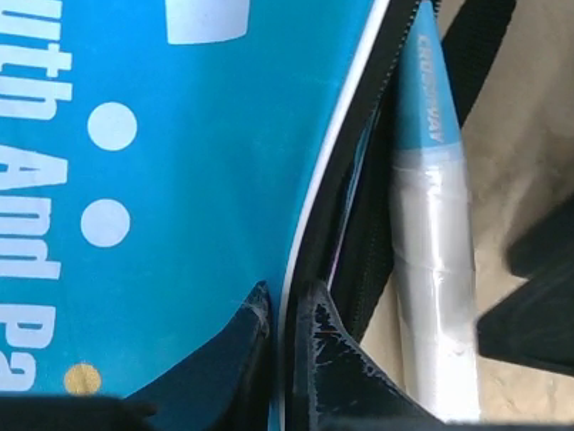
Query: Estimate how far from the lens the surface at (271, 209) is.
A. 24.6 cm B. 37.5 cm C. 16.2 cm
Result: C
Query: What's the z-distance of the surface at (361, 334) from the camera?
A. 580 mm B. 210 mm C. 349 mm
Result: B
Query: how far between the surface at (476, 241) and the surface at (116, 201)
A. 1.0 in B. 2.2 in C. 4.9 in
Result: C
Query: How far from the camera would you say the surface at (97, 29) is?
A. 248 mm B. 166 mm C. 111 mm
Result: B
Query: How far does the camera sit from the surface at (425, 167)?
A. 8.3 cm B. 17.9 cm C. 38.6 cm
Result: B
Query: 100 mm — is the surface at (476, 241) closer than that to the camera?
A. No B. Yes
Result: A
